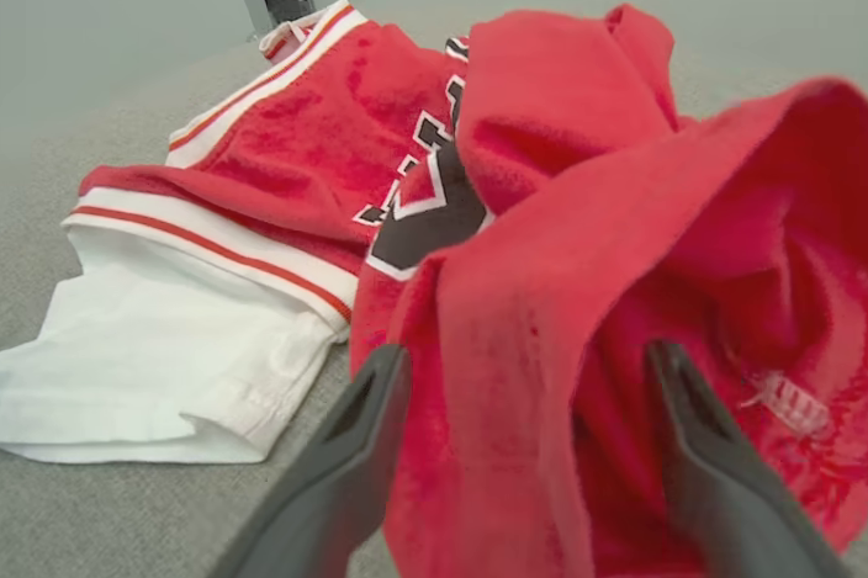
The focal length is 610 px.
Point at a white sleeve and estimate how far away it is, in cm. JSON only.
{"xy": [167, 367], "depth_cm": 20.7}
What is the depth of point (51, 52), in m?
0.716
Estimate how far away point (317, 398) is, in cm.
20.2
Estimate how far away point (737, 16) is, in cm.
63.9
